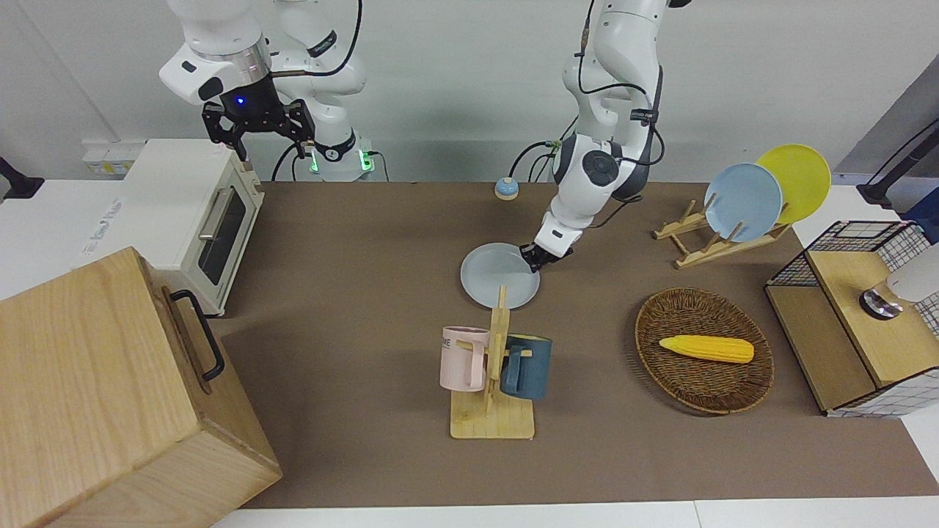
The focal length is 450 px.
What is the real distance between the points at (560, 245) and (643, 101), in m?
0.310
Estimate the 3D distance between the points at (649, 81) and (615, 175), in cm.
20.1
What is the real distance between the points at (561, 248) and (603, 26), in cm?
40.8
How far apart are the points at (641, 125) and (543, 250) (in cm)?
31.4
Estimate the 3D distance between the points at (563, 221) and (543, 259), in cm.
16.0
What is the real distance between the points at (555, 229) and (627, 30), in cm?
36.9
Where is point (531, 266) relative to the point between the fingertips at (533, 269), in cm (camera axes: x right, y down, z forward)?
-0.9, -0.7, -2.5
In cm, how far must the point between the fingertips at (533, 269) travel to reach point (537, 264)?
4.8
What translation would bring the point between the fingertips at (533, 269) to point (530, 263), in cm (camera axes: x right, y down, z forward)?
-1.5, -1.4, -6.0
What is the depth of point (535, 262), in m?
1.033
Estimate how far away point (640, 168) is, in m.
0.856
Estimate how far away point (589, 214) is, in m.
0.837
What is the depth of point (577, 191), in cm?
79.8
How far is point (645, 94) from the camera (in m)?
0.836
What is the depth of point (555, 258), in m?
1.033
